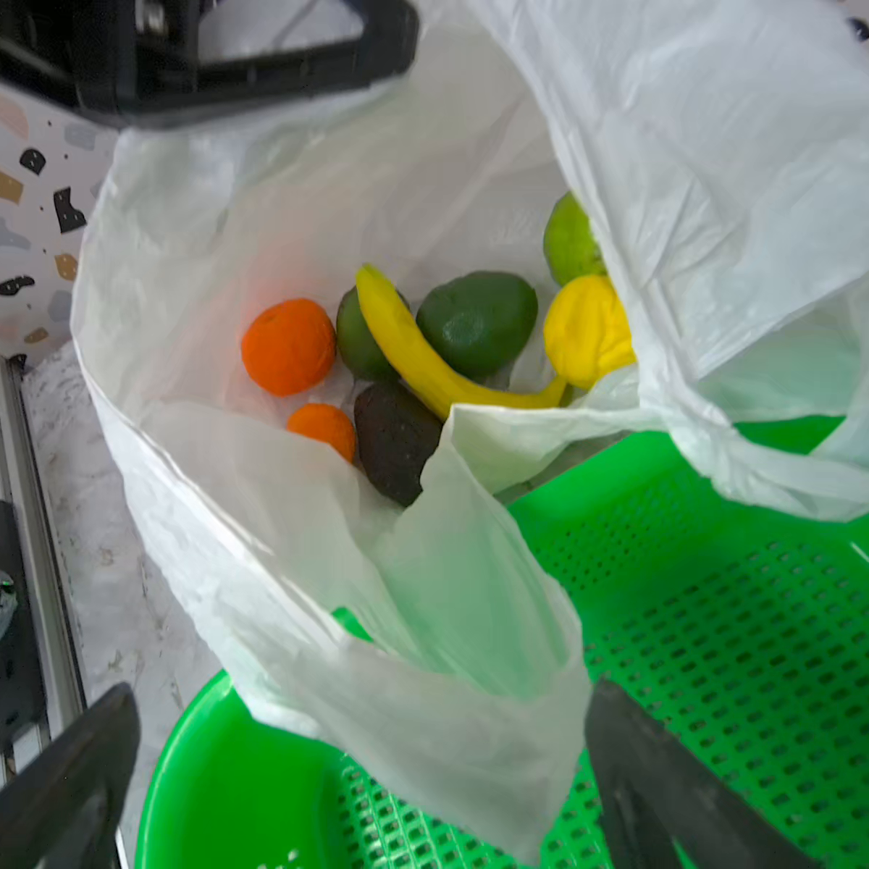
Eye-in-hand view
If we only count the gripper's forward direction, how far is the green perforated tray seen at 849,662 from the fingertips?
(1) 0.242m (2) 0.172m (3) 0.086m (4) 0.122m
Answer: (3)
How far back from the lens is the bag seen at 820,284?
(1) 0.238m (2) 0.075m (3) 0.426m (4) 0.133m
Answer: (4)
Tell me the gap between the fingertips and the yellow lemon-like fruit seen at 584,327.
(1) 0.242m (2) 0.362m (3) 0.162m
Answer: (1)
how far up or down should you move the gripper, in its own frame, to line up on the bag?
(1) down: 0.061m (2) up: 0.061m
Answer: (2)
